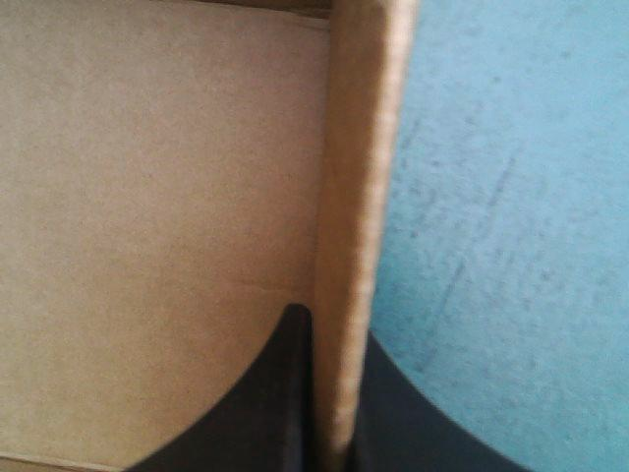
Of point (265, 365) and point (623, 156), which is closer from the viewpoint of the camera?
point (265, 365)

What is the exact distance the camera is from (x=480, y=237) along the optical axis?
225 millimetres

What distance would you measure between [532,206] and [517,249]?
0.02 meters

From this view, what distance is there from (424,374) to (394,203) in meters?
0.08

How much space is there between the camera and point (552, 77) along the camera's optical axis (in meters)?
0.23

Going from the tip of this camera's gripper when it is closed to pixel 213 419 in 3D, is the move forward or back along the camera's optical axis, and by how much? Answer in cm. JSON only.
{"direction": "back", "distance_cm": 5.0}

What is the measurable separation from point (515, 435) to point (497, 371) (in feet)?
0.10

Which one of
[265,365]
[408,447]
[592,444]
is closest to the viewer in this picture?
[408,447]

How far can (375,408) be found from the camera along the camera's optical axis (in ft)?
0.25

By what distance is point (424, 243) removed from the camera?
0.23 metres

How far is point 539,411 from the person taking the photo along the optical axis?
0.22 m

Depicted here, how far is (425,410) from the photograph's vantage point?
0.247 feet

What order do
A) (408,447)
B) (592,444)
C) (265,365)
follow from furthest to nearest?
1. (592,444)
2. (265,365)
3. (408,447)

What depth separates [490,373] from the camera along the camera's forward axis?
22.2 cm

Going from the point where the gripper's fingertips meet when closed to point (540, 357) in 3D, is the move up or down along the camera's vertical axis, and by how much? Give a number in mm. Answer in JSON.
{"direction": "down", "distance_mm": 33}

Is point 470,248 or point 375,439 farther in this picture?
point 470,248

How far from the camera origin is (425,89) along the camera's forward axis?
230 mm

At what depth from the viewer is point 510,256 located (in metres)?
0.22

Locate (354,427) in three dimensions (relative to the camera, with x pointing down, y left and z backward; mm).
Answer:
(31, -6, -71)

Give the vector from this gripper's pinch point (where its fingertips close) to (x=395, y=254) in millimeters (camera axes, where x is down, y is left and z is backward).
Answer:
(-13, -37, -105)

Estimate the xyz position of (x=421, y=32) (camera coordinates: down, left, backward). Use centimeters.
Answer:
(-8.5, -5.1, -23.2)

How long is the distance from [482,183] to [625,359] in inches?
3.93

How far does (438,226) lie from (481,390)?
0.08 metres

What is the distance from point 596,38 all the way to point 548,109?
1.51 inches

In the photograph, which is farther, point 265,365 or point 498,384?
point 498,384

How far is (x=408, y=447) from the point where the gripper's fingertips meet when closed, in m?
0.06

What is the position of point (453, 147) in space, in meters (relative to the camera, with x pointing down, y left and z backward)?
(-0.030, -0.065, -0.227)
